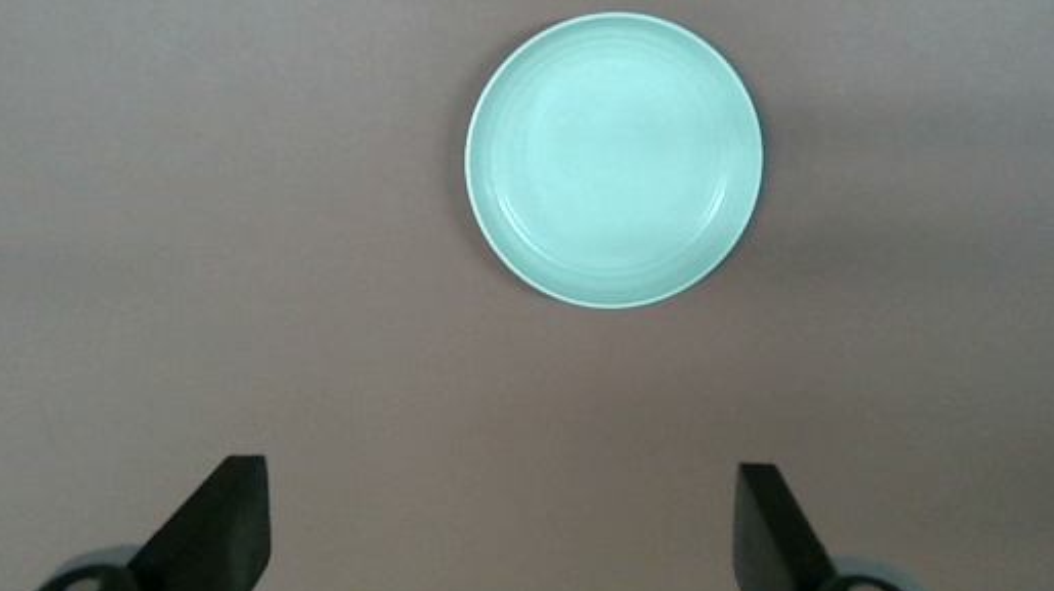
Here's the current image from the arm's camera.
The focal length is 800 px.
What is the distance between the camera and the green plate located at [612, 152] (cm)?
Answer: 55.1
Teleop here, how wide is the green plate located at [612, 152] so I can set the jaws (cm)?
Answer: 19.9
